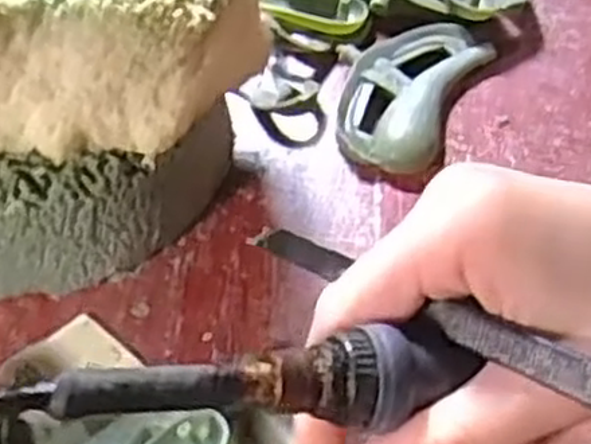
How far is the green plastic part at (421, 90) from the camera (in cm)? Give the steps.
Endpoints: (444, 23), (365, 170)
Physical span ≈ 5.8 cm
Span in pixels = √((444 − 365)² + (170 − 23)²) = 167 px
Focal length ≈ 950 px
Distance = focal length × physical span ÷ span in pixels = 950 × 5.8 ÷ 167 = 33.0 cm
